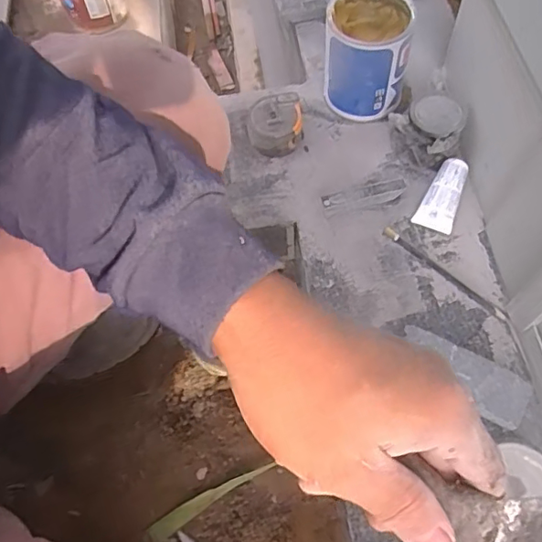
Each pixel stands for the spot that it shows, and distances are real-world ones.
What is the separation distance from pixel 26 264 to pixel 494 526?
0.29m

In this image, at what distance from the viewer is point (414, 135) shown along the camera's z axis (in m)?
0.63

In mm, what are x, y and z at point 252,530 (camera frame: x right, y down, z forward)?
(-20, 280, 579)

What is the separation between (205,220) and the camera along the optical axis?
0.701 ft

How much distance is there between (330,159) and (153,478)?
0.43 m

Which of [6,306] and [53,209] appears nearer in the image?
[53,209]

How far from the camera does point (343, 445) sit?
0.632 feet

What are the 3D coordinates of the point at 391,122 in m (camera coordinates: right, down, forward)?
(0.151, -0.185, 0.677)

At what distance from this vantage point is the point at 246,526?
1.906ft

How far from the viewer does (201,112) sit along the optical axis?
0.32 meters

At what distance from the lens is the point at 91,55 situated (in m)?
0.32

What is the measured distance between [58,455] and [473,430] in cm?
54.3

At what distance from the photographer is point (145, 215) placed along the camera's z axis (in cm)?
20.5

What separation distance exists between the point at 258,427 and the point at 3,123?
163 mm

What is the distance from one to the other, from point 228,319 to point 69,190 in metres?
0.09

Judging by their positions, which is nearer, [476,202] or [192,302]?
[192,302]

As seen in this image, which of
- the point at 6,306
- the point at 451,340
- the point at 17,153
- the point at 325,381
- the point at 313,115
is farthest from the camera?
the point at 313,115

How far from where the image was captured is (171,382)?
0.65 meters

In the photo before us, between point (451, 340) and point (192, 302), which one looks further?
point (451, 340)

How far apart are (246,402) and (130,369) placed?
50.3 centimetres

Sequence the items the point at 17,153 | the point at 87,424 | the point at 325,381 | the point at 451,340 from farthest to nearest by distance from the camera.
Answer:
the point at 87,424, the point at 451,340, the point at 17,153, the point at 325,381

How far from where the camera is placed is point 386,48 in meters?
0.61

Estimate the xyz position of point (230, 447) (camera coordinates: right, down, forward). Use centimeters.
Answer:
(-4.6, 20.1, 61.5)
